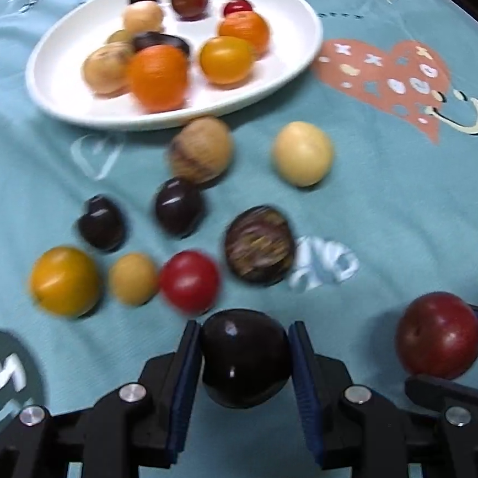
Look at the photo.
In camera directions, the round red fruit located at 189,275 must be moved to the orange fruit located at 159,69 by 2.8 cm to the left, 12.6 cm up and 3.2 cm forward.
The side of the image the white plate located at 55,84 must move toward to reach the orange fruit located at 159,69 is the right.
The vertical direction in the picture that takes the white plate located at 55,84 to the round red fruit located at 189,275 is down.
